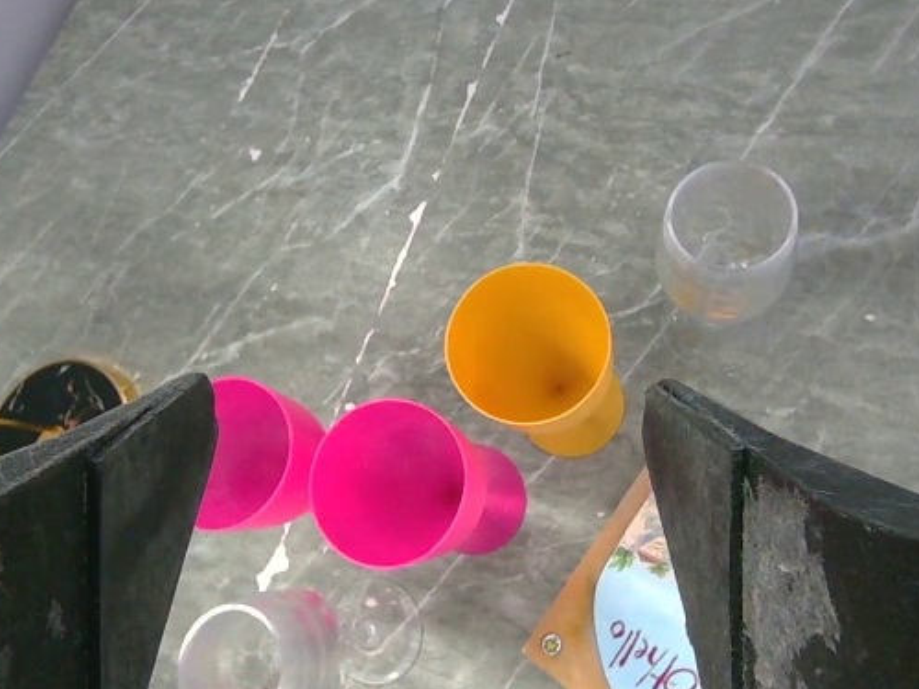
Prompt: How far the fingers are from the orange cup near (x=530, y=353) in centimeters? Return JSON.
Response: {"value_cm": 29.2}

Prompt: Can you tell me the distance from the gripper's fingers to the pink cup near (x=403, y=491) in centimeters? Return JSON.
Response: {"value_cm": 30.1}

